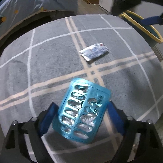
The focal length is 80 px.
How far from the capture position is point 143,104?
0.11 m

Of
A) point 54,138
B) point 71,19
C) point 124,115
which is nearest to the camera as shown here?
point 124,115

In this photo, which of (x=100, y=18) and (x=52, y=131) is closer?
(x=52, y=131)

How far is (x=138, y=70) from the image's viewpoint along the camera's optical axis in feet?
0.45

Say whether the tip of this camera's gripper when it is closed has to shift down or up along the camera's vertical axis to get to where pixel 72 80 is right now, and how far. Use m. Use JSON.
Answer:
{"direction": "up", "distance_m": 0.038}

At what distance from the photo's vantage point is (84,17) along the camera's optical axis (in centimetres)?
20.1

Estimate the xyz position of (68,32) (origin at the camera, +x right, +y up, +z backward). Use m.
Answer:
(-0.034, 0.128, -0.172)

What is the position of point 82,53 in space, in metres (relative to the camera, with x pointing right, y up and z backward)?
(0.001, 0.055, -0.144)

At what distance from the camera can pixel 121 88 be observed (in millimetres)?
127

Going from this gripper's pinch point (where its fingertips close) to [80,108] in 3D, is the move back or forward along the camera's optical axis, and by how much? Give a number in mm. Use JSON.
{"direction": "back", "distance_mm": 25}

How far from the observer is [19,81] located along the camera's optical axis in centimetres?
12.8

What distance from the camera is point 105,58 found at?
0.15 m

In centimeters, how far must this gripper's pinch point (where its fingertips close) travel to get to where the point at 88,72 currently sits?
5.4

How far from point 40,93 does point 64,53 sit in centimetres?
9.3

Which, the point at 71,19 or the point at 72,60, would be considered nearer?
the point at 72,60

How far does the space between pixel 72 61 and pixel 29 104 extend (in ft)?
0.38

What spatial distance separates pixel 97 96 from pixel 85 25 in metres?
0.20

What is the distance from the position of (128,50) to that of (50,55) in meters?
0.18

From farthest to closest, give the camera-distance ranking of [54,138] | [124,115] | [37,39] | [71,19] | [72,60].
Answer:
[71,19] > [37,39] > [72,60] > [54,138] > [124,115]

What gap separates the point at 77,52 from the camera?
0.15 m

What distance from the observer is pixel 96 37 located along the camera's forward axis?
0.17m

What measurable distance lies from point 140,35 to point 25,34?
411 mm

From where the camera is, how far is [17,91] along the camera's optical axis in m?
0.12

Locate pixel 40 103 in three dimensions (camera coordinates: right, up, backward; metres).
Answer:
(-0.069, -0.037, -0.114)

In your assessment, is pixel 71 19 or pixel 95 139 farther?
pixel 71 19

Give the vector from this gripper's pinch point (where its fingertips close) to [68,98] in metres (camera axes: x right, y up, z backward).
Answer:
(-0.020, 0.012, 0.019)

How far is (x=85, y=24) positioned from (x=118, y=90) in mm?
205
